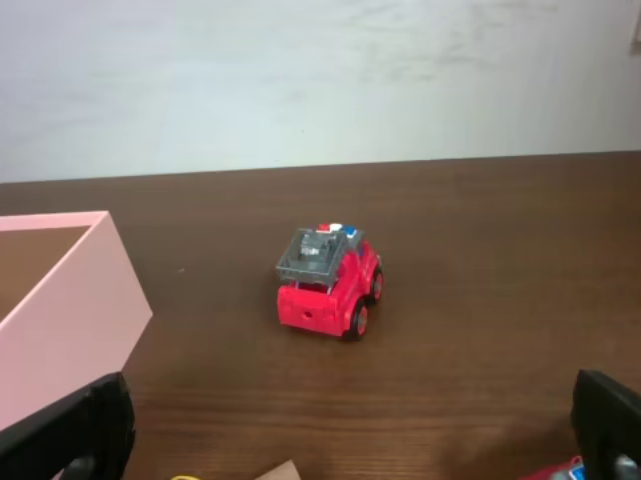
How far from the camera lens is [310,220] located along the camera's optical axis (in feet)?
1.615

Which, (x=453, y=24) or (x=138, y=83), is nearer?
(x=453, y=24)

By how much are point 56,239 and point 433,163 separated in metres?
0.450

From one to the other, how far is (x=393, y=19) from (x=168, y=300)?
0.406 meters

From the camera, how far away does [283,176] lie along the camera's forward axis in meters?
0.599

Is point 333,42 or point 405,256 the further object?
point 333,42

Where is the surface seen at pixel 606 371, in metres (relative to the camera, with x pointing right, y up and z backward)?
(0.195, -0.090, -0.284)

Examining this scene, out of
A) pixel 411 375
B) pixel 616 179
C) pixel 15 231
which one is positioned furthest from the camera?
pixel 616 179

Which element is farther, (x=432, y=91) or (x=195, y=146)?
(x=195, y=146)

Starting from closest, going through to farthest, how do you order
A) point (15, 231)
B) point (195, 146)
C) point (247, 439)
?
1. point (247, 439)
2. point (15, 231)
3. point (195, 146)

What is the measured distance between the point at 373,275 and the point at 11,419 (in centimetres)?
24.4

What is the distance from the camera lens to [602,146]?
571 mm

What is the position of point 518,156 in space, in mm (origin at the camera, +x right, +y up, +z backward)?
(277, 116, -588)

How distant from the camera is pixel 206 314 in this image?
0.377 m

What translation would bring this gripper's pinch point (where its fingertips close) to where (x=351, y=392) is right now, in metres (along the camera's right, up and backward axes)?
(0.017, -0.069, -0.198)

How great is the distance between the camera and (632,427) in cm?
7.3

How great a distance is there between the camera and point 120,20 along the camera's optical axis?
53.9 centimetres

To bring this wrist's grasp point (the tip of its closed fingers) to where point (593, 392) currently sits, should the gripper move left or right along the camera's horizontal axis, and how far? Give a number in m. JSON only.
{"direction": "right", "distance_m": 0.051}

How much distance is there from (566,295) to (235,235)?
330 mm

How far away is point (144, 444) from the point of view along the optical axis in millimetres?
277

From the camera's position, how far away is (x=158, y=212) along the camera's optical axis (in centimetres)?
54.5

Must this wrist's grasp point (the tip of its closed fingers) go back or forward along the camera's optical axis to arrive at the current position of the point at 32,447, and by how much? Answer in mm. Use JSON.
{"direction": "back", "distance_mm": 27}

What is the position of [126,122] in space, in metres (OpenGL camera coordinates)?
(-0.269, 0.164, -0.612)

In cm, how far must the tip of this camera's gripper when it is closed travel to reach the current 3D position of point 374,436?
19.2

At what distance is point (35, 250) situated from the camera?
355 mm

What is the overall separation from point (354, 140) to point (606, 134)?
0.341 metres

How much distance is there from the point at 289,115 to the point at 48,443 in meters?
0.554
